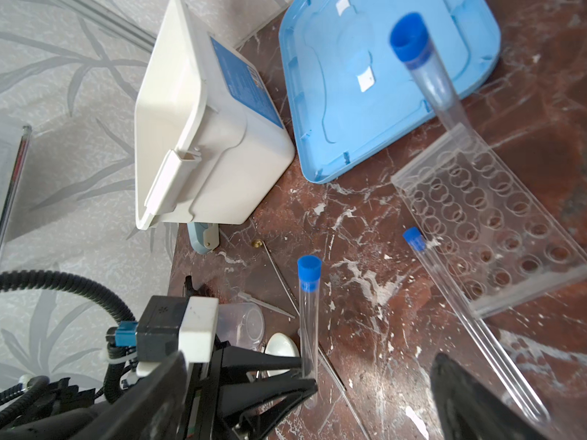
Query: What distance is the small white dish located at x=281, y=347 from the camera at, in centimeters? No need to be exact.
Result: Estimated at 34 centimeters.
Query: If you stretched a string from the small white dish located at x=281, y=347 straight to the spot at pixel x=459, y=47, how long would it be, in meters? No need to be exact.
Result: About 0.39 meters.
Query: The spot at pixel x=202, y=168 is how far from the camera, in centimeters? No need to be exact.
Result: That's 34 centimeters.
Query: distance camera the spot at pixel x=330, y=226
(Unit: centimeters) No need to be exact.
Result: Somewhere near 33 centimeters.
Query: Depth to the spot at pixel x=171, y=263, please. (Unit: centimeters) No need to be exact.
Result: Depth: 81 centimeters.
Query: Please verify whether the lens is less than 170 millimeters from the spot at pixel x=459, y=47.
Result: no
